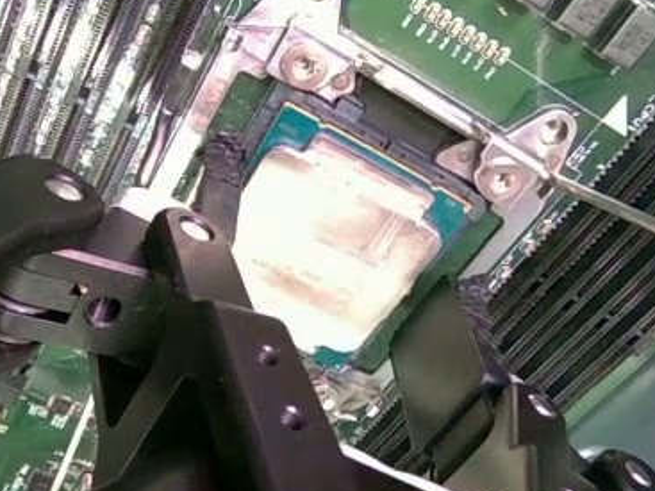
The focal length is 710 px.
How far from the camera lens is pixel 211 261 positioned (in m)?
0.10

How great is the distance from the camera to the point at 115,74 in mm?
137

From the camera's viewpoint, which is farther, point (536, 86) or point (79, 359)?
point (79, 359)

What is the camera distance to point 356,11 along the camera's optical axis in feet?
0.44

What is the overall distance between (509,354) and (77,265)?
115 millimetres

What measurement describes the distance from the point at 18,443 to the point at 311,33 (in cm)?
14.0

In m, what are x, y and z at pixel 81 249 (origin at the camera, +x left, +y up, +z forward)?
(0.036, -0.001, 0.102)

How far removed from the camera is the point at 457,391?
12.3cm

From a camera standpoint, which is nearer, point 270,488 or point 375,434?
point 270,488

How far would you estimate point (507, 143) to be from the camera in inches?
5.68

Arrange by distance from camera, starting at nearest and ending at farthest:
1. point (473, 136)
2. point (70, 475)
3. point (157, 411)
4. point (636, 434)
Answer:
point (157, 411) < point (473, 136) < point (636, 434) < point (70, 475)

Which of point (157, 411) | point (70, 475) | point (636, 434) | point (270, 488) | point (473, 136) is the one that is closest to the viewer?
point (270, 488)

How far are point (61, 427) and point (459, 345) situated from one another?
11.8 centimetres

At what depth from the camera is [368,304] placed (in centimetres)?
15.9

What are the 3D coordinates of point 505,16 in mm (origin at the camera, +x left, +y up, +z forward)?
(-33, 42, 137)

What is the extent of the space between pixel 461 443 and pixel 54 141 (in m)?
0.10

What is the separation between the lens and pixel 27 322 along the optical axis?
99 mm

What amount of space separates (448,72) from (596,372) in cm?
8.8

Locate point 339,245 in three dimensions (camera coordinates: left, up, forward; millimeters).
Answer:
(-2, 0, 151)

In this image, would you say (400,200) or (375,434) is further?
(375,434)

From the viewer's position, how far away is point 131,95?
0.458 ft

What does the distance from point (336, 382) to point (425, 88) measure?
7.5 cm

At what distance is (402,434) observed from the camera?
0.622 feet
